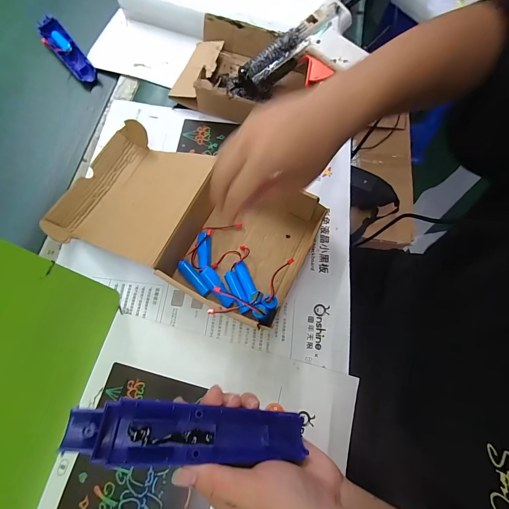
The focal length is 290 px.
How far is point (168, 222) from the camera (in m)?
0.336
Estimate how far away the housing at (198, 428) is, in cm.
21.4
